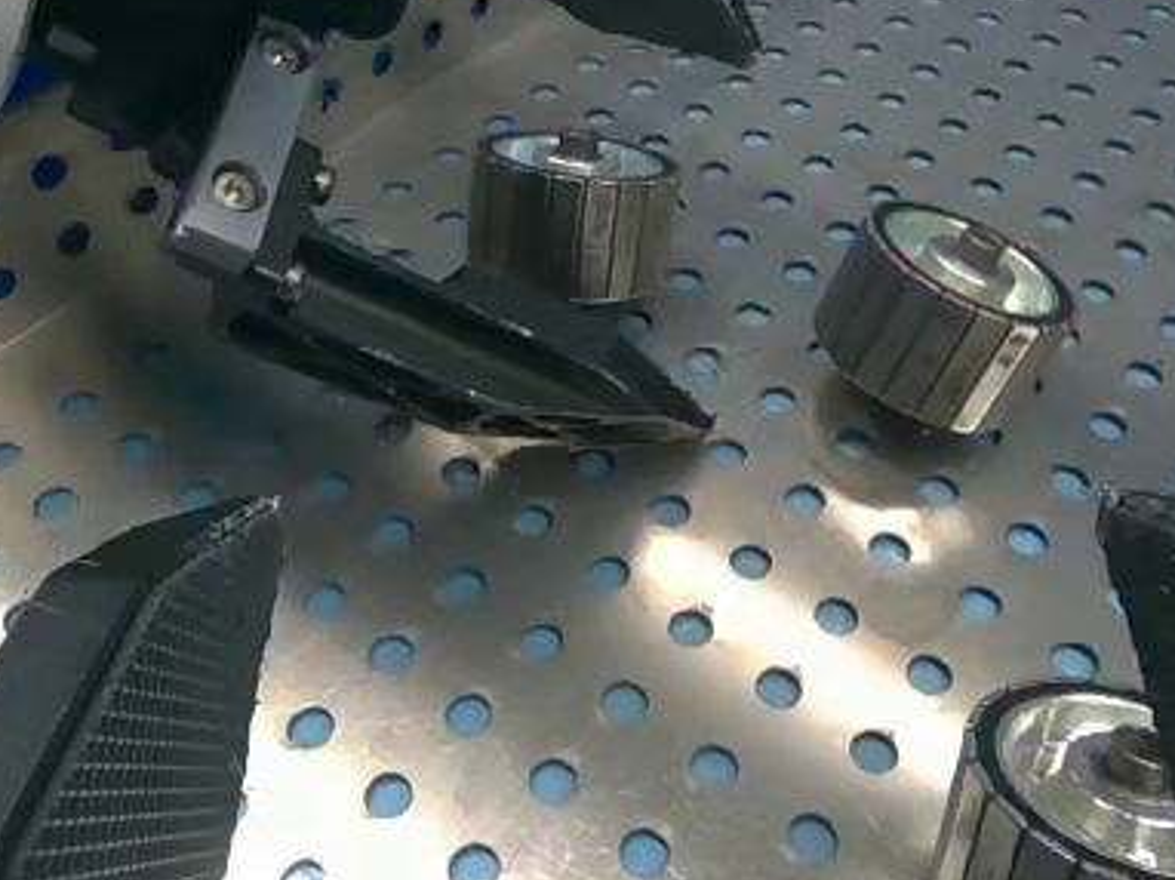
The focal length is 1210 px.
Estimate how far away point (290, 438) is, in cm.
21.1
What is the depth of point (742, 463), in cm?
21.0
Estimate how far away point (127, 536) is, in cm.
8.6
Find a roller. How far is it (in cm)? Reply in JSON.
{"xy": [570, 213], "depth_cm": 20.6}
